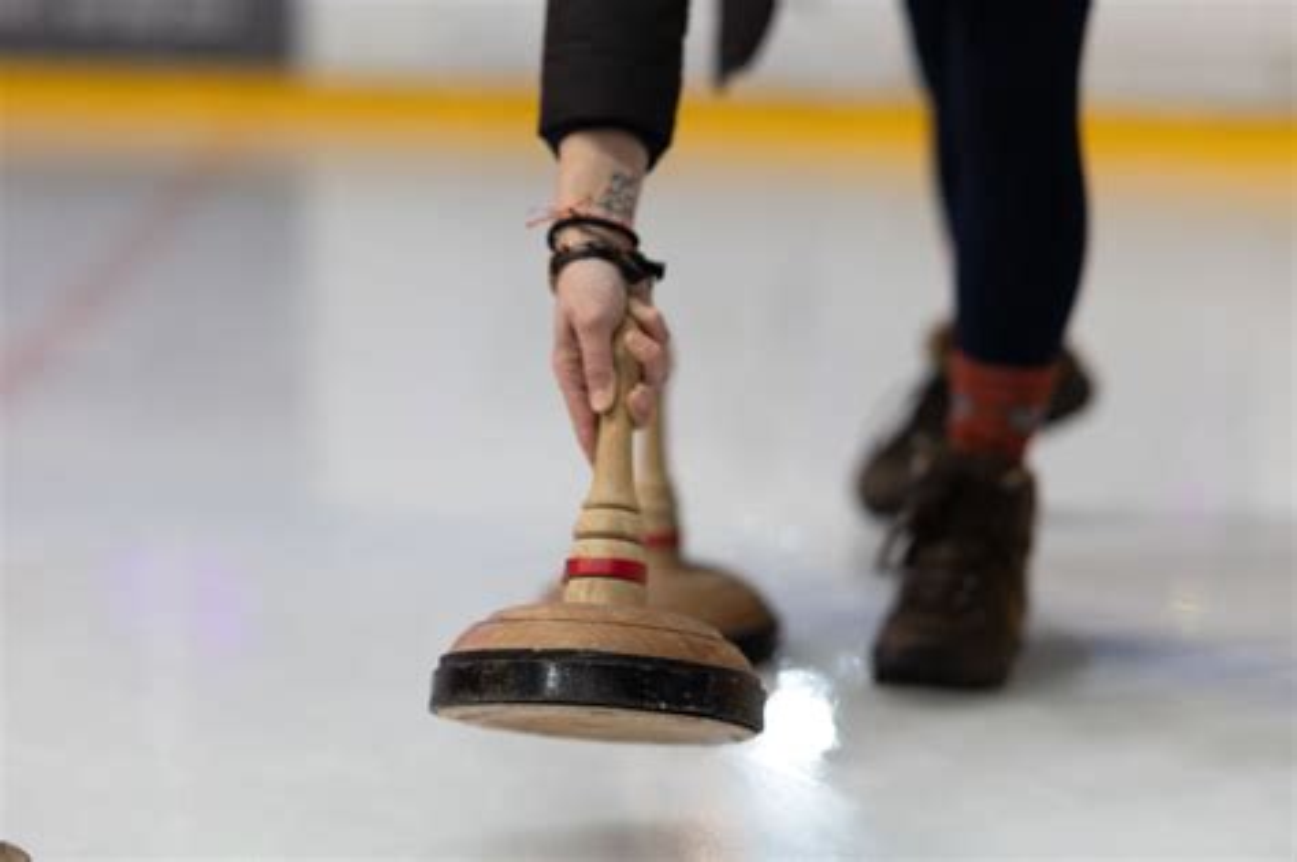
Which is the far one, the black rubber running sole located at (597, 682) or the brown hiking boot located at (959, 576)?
The brown hiking boot.
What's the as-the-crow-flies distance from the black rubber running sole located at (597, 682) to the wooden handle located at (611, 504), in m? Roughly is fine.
0.2 m.
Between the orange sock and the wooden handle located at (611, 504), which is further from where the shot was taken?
The orange sock.
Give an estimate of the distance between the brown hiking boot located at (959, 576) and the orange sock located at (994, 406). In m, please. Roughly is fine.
0.2 m.
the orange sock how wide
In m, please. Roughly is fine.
0.1 m.
